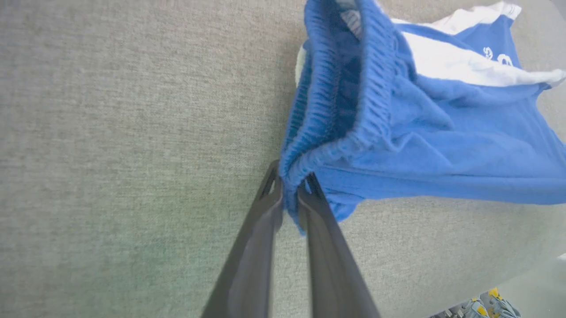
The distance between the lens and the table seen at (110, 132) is 0.097 m.
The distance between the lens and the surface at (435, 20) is 0.174 m.
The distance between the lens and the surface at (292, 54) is 0.127 m.
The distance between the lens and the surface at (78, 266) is 0.092 m.
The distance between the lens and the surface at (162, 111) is 0.104 m.
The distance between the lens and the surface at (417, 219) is 0.158 m.
